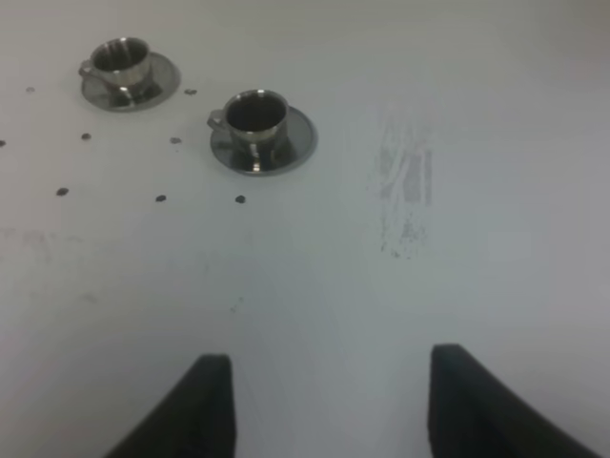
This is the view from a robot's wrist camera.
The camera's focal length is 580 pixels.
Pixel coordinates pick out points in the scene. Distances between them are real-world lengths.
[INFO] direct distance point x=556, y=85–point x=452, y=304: 28.8 cm
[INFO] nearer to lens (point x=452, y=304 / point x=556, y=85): Point x=452, y=304
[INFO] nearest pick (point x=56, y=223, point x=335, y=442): Point x=335, y=442
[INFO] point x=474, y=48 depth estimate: 62.4 cm
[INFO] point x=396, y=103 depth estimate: 56.9 cm
